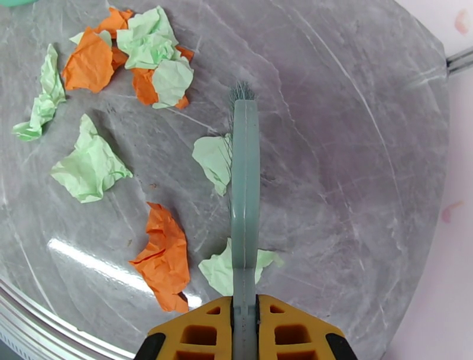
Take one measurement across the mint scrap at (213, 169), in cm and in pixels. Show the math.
True size: about 5.3 cm
Opposite edges: (210, 137), (215, 189)
Apparent size = sqrt((215 - 210)^2 + (189 - 137)^2) = 52 px
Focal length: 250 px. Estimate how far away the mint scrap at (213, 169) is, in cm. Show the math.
Distance = focal length * true size / apparent size = 250 * 5.3 / 52 = 25.5 cm
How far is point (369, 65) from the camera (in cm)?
29.5
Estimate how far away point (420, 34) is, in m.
0.33
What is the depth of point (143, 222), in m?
0.24
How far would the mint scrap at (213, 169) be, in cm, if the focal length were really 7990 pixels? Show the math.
Distance = focal length * true size / apparent size = 7990 * 5.3 / 52 = 814.4 cm
